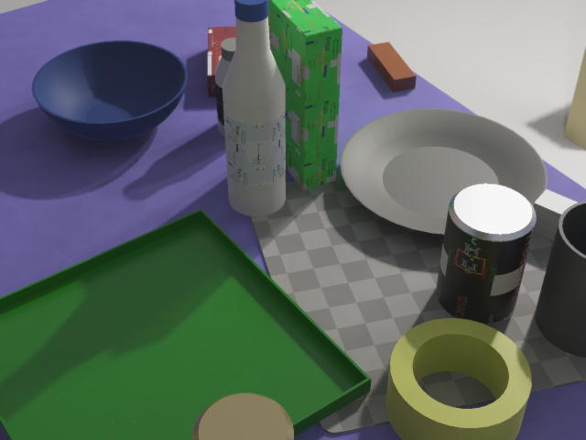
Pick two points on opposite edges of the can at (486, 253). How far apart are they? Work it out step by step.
True span: about 7.1 cm
Edge pixels: (444, 244), (526, 262)
Apparent span = sqrt((526 - 444)^2 + (262 - 244)^2) = 84 px
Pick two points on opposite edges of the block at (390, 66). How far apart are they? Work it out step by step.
True span: about 3.5 cm
Edge pixels: (380, 74), (402, 58)
Apparent span = sqrt((402 - 380)^2 + (74 - 58)^2) = 27 px
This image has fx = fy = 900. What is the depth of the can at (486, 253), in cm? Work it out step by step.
Depth = focal length * true span / apparent span = 900 * 7.1 / 84 = 76.1 cm
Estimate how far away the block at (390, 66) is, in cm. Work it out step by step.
Depth = focal length * true span / apparent span = 900 * 3.5 / 27 = 116.7 cm
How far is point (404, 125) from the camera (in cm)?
102.0
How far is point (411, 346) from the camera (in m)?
0.730
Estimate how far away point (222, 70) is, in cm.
98.3
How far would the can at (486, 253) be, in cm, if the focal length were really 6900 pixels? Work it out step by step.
Depth = focal length * true span / apparent span = 6900 * 7.1 / 84 = 583.2 cm
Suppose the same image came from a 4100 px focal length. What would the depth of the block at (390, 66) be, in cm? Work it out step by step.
Depth = focal length * true span / apparent span = 4100 * 3.5 / 27 = 531.5 cm
